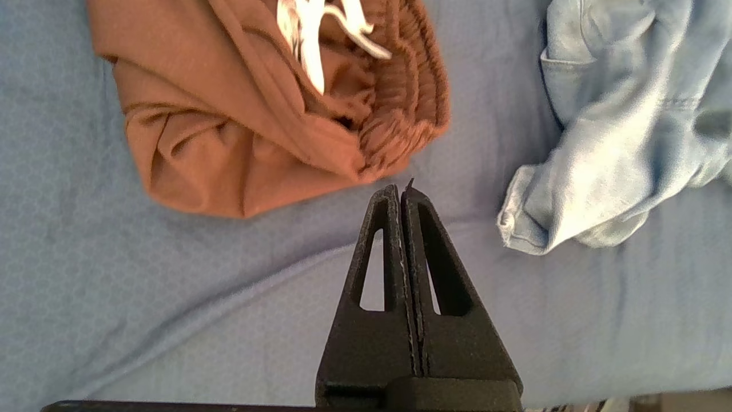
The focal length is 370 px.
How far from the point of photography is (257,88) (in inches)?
8.89

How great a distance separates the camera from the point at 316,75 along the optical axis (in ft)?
0.76

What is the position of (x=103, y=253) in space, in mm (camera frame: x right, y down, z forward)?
(-172, 28, 242)

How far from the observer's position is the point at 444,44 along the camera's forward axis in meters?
0.33

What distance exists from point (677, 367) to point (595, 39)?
371 mm

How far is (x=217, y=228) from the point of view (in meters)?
0.27

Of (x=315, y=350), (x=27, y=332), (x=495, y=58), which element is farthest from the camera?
(x=495, y=58)

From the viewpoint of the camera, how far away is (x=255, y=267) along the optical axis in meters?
0.28

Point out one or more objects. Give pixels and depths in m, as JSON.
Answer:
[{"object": "rust-brown crumpled shorts", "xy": [251, 115], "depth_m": 0.230}]

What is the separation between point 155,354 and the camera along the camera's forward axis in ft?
0.82

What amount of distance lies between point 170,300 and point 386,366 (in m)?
0.24

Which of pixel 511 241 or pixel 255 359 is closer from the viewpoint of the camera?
pixel 255 359

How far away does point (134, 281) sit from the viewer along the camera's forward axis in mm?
249

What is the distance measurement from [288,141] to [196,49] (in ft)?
0.24

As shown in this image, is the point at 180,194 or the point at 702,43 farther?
the point at 702,43

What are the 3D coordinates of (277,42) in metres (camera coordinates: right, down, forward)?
(-0.049, -0.093, 0.206)

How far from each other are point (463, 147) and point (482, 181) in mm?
38

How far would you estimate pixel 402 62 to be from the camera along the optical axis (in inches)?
10.77
